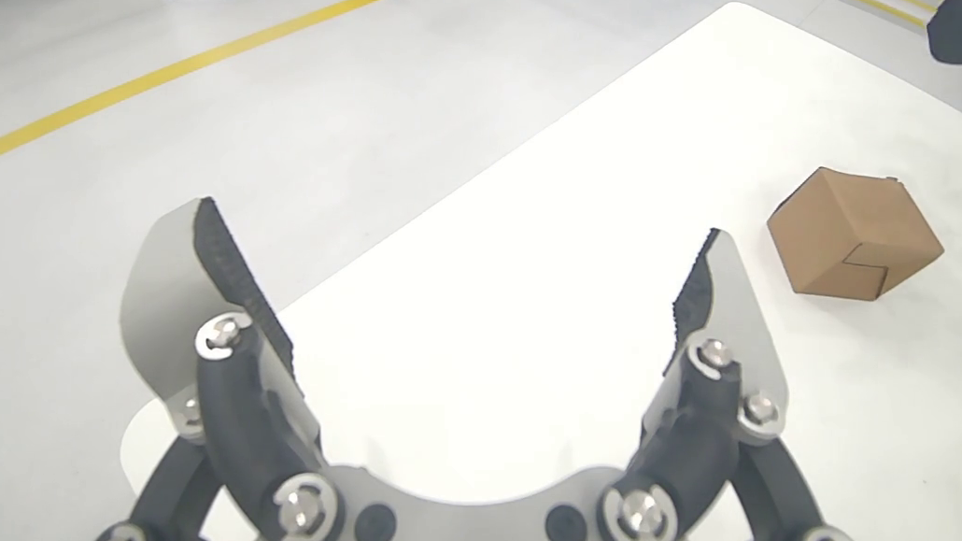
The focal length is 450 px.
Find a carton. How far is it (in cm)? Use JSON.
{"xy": [853, 245], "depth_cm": 33.6}
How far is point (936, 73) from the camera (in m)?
1.932
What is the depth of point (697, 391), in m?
0.077
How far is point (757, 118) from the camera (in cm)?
55.1
